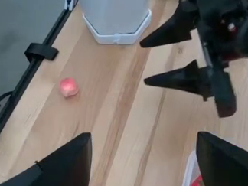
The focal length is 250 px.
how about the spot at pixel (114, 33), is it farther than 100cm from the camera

No

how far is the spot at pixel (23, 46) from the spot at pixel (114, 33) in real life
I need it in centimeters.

I'd say 126.1cm.

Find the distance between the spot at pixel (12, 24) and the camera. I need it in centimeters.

Its depth is about 164.7cm.

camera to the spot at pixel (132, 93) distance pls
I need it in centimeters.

I'd say 41.7cm.

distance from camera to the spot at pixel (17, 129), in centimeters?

Its depth is about 38.6cm.

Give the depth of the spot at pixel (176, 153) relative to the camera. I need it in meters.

0.361m.

